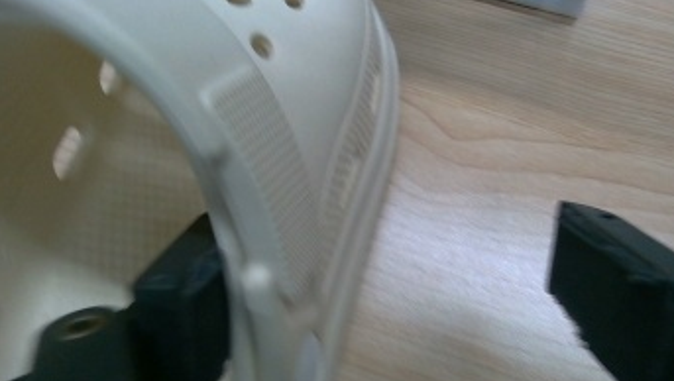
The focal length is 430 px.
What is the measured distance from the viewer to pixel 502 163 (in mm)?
161

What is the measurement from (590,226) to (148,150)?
158 millimetres

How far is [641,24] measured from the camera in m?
0.181

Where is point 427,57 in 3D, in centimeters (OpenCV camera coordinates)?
(4.0, -5.8, 18.5)

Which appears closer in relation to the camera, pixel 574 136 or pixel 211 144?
pixel 211 144

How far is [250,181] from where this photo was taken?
6.9 centimetres

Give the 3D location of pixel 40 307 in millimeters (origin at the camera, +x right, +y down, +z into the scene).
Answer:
(-102, 40, 152)

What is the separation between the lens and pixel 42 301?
153mm

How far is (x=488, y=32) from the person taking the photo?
0.187m

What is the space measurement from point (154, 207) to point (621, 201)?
17.5cm

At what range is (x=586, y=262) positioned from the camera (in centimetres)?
7.7

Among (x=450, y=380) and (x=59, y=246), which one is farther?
(x=59, y=246)

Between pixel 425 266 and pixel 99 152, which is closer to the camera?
pixel 425 266

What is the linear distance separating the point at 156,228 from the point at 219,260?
0.102 metres

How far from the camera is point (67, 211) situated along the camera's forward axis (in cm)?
16.8

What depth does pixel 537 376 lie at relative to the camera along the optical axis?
12.9cm

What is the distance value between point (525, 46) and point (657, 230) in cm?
9.2
